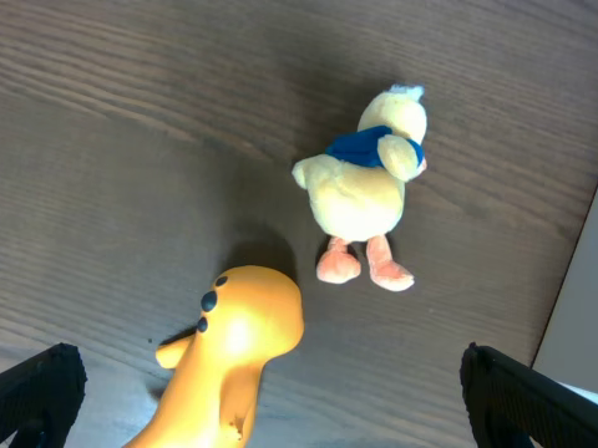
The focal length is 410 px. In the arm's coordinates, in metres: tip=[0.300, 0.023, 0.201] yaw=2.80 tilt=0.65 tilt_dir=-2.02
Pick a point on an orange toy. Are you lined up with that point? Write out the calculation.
Orange toy: pixel (249, 329)
Going straight down, the gripper lands at: (246, 326)
Gap right in the picture ≈ 0.002 m
Gap up in the picture ≈ -0.002 m
Picture right, in the arm's axes = (cos(yaw), sin(yaw)) = (cos(2.80), sin(2.80)) = (-0.942, 0.335)
Picture up, in the arm's axes = (-sin(yaw), cos(yaw)) = (-0.335, -0.942)
Move = gap right × picture right + gap up × picture up = 0.002 × (-0.942, 0.335) + (-0.002) × (-0.335, -0.942) = (-0.001, 0.003) m
New position = tip + move = (0.300, 0.023) + (-0.001, 0.003) = (0.299, 0.026) m
Length of the move = √((-0.001)² + 0.003²) = 0.003 m
Lined up (within 0.02 m)? 0.003 < 0.02, so yes
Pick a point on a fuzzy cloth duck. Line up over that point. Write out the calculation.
Fuzzy cloth duck: pixel (353, 178)
Going straight down, the gripper lands at: (246, 326)
Gap right in the picture ≈ 0.067 m
Gap up in the picture ≈ 0.093 m
Picture right, in the arm's axes = (cos(yaw), sin(yaw)) = (cos(2.80), sin(2.80)) = (-0.942, 0.335)
Picture up, in the arm's axes = (-sin(yaw), cos(yaw)) = (-0.335, -0.942)
Move = gap right × picture right + gap up × picture up = 0.067 × (-0.942, 0.335) + 0.093 × (-0.335, -0.942) = (-0.094, -0.065) m
New position = tip + move = (0.300, 0.023) + (-0.094, -0.065) = (0.206, -0.042) m
Length of the move = √((-0.094)² + (-0.065)²) = 0.114 m
Lined up before moving (within 0.02 m)? 0.114 ≥ 0.02, so no
